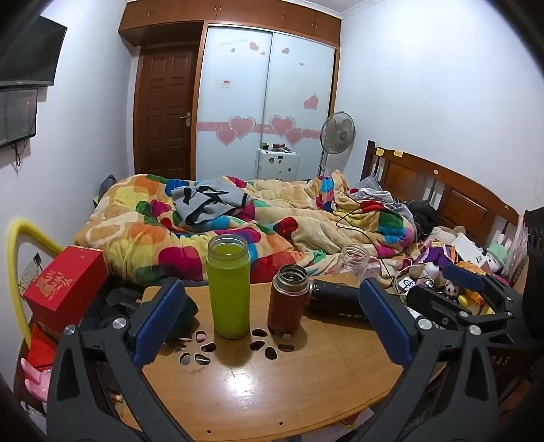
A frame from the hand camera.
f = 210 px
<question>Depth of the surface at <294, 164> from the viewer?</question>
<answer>I'd say 1.94 metres.</answer>
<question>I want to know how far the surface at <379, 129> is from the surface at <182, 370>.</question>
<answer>Approximately 2.00 metres.</answer>
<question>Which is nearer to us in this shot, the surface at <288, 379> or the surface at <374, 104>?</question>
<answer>The surface at <288, 379> sits closer.</answer>
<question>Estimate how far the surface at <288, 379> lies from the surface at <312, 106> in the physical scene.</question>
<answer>roughly 2.49 metres</answer>
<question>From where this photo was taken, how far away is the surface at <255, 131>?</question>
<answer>About 2.14 metres from the camera.</answer>
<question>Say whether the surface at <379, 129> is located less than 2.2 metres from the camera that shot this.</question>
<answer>yes</answer>
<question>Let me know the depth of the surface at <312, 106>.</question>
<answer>That's 2.14 metres.</answer>
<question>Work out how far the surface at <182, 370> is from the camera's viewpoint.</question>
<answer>0.25 metres or so.</answer>
